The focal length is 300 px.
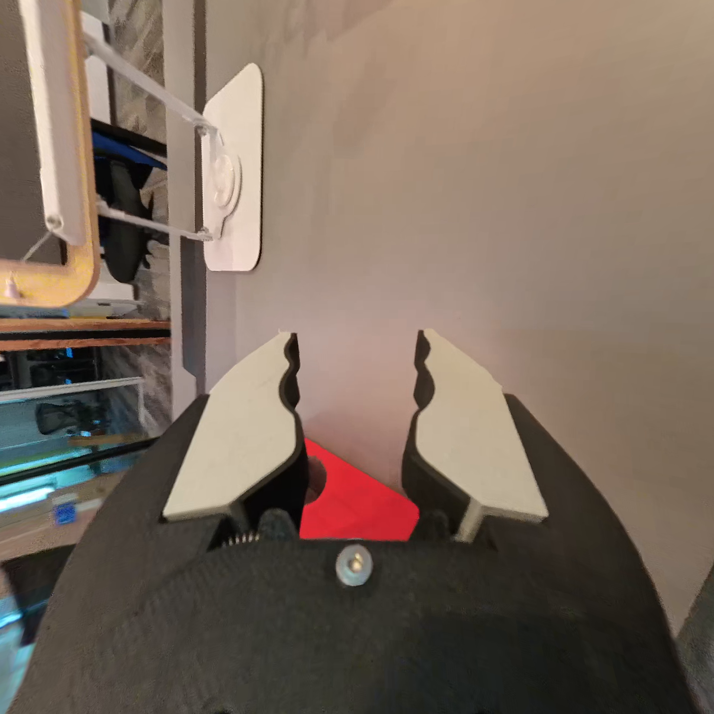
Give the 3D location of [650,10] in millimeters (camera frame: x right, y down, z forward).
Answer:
(130, -154, 133)

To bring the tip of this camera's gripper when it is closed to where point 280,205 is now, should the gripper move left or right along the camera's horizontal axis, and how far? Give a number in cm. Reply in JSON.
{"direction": "left", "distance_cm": 8.6}

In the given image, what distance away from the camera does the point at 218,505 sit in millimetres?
62

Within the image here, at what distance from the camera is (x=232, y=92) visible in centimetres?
37.1

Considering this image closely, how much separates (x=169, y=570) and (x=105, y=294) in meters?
4.230

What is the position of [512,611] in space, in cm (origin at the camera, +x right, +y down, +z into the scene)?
(2.3, 3.7, 4.4)

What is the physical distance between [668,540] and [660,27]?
0.769 feet

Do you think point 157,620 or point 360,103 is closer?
point 157,620

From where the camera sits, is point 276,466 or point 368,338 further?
point 368,338

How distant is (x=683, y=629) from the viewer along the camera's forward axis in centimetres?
14.5

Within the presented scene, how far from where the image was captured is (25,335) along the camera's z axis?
1.430 m

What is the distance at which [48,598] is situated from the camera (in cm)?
85.6

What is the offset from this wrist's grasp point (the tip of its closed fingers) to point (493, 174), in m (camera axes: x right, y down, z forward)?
(0.083, -0.101, 0.040)

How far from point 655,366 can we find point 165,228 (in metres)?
0.463

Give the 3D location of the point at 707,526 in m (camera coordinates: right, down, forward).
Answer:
(0.159, 0.077, 0.136)

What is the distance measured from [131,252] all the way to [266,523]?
73.08 inches

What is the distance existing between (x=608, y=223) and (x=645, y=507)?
5.61 inches

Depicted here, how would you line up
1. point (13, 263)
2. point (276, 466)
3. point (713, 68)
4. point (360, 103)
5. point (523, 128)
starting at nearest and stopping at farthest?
point (276, 466), point (713, 68), point (523, 128), point (360, 103), point (13, 263)

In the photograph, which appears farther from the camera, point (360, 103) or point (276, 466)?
point (360, 103)

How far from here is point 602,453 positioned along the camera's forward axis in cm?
15.9

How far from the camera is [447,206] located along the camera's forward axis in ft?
0.671

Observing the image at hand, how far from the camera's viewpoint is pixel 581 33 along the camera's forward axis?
149 millimetres

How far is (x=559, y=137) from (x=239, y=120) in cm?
37.0

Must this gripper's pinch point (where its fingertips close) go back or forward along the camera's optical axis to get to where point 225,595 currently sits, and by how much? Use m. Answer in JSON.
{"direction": "back", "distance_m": 0.097}

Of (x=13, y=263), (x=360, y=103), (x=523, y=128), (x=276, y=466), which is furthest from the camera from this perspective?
(x=13, y=263)

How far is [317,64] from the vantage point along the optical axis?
0.274 m

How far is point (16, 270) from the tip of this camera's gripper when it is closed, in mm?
353
